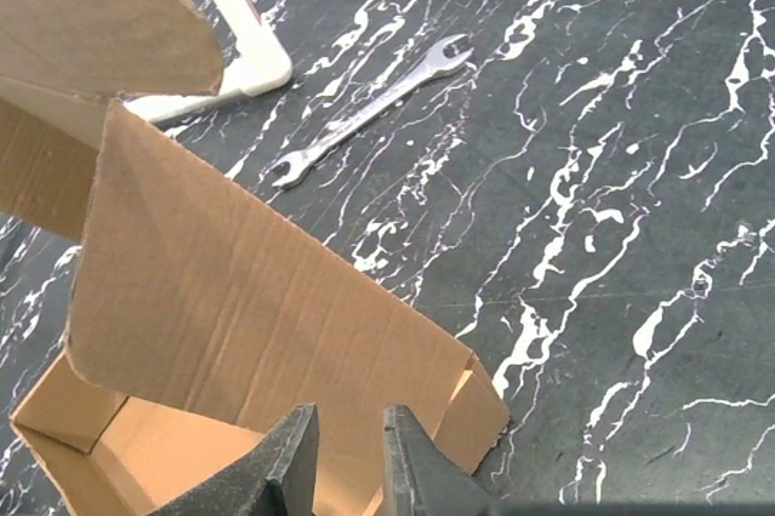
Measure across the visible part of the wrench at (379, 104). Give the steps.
Real span ≈ 17.0 cm
Edge pixels: (278, 176), (459, 48)
Span in pixels = sqrt((459 - 278)^2 + (176 - 48)^2) = 222 px
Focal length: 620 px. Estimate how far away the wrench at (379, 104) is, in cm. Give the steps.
Depth = focal length * real span / span in pixels = 620 * 17.0 / 222 = 47.5 cm
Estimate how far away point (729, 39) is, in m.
0.363
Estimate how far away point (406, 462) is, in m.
0.103
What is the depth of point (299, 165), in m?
0.484
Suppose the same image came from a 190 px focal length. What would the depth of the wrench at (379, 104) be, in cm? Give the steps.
Depth = focal length * real span / span in pixels = 190 * 17.0 / 222 = 14.5 cm
